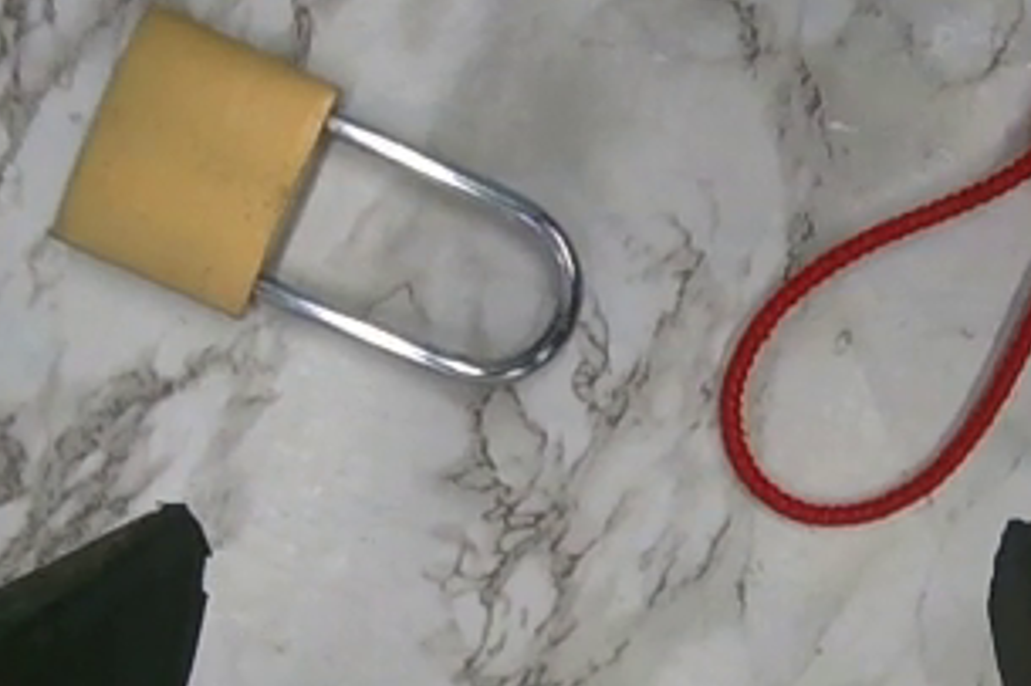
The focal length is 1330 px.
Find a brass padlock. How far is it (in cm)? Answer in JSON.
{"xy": [204, 140], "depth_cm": 29.0}
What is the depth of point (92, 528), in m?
0.32
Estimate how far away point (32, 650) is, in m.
0.11
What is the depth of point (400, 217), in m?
0.31
